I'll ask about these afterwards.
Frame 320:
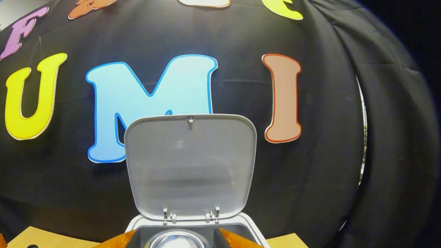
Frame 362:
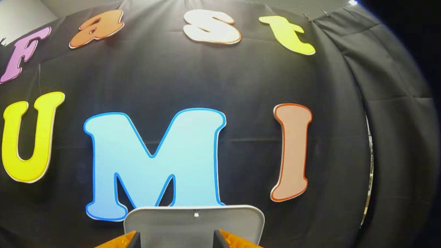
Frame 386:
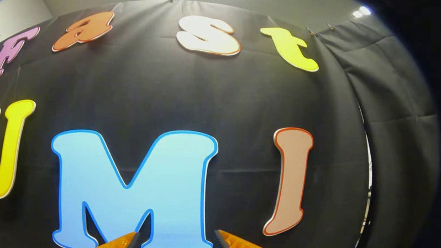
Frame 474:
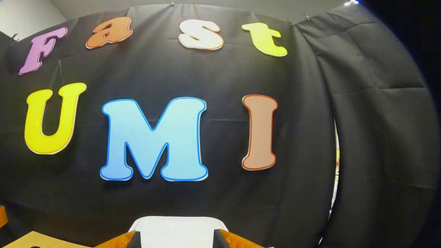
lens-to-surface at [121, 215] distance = 43.5 cm.
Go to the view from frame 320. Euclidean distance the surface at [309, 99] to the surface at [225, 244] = 54.3 cm.
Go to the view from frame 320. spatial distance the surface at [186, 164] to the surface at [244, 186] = 10.1 cm.
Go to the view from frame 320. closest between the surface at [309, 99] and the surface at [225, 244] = The surface at [225, 244].
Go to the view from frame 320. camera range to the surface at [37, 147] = 29.8 cm.
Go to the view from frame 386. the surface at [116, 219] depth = 22.2 cm.
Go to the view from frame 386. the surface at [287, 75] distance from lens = 49.1 cm.
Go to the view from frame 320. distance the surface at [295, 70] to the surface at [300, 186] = 42.1 cm.
